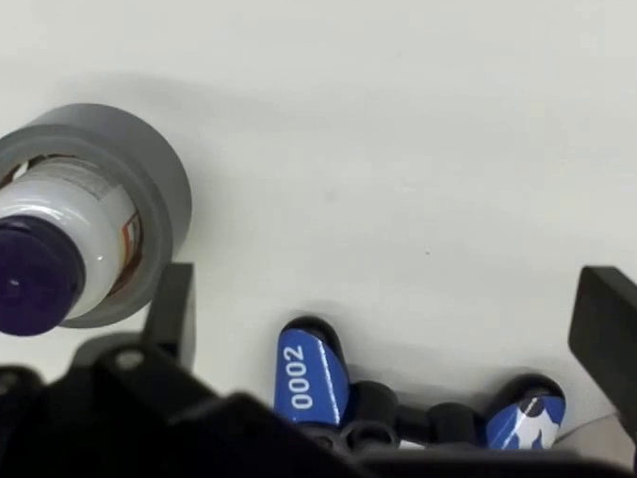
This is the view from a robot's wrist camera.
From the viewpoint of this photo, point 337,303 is 0.379 meters away.
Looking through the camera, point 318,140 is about 0.347 meters away.
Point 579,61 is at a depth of 0.332 meters.
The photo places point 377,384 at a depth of 0.367 meters.
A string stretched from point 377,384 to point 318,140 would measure 0.130 meters.
